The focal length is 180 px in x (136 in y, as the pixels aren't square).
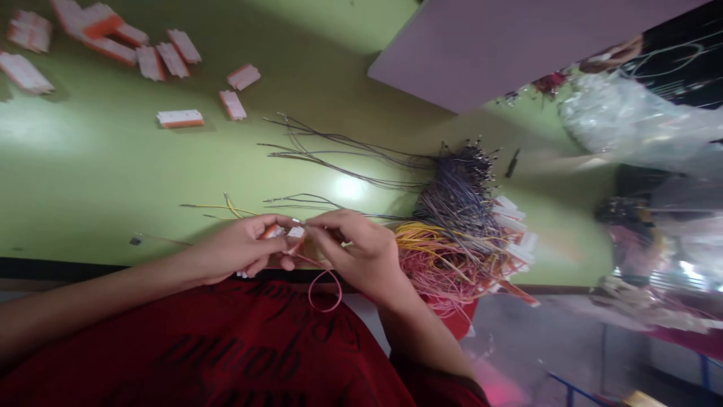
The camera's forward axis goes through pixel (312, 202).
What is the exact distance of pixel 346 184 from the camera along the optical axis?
0.289 m

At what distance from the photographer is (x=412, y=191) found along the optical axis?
0.333 metres

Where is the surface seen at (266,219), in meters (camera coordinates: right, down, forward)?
(-0.055, 0.027, 0.214)

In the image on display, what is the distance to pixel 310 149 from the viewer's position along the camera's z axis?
0.276m

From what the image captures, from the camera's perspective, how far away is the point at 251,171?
0.252 meters

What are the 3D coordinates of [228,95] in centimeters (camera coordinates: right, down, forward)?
(-11.1, -18.5, 23.5)

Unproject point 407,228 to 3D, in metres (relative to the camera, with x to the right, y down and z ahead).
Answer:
(0.146, 0.054, 0.275)

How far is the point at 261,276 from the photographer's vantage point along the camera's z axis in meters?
0.218

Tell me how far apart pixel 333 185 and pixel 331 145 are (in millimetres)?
86

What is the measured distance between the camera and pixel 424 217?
281 millimetres

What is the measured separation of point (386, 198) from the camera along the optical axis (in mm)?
311

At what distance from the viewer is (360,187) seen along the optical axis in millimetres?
295

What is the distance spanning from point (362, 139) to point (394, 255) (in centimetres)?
31.1

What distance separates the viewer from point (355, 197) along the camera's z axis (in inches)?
11.47
